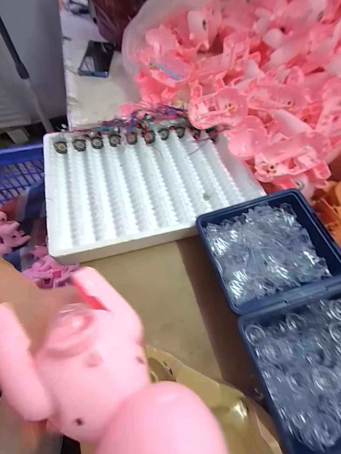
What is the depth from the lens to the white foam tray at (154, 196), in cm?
38.6
